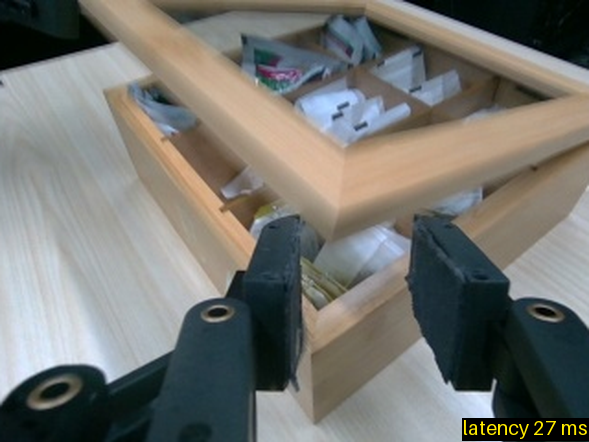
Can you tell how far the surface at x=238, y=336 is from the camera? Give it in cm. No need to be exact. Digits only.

6

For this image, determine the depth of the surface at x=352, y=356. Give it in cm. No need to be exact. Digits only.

16

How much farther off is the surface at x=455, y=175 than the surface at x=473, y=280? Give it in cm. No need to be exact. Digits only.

7

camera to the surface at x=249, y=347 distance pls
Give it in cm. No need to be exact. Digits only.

6

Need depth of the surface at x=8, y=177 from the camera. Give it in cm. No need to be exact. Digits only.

33

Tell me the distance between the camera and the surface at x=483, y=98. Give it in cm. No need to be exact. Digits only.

26

